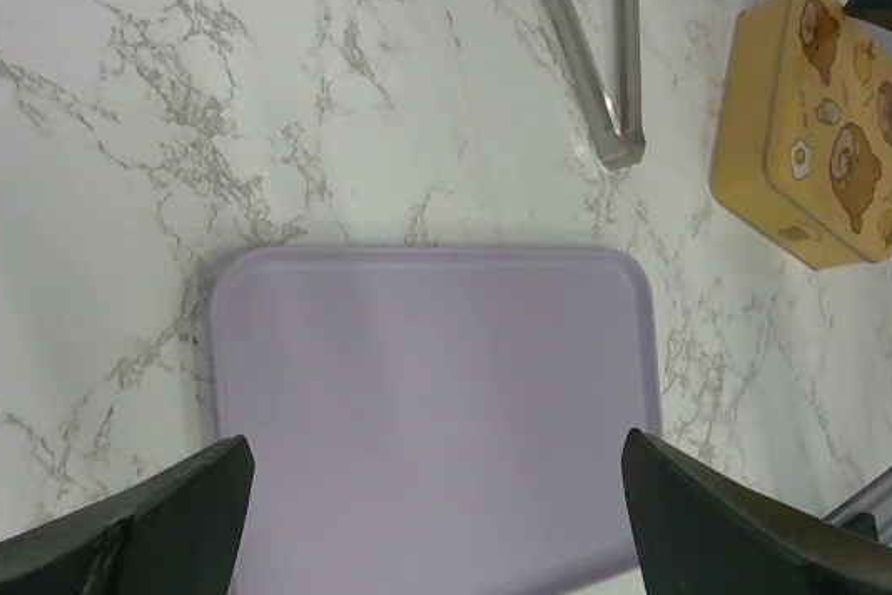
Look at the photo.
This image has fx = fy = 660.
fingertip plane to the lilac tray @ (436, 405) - 14.7 centimeters
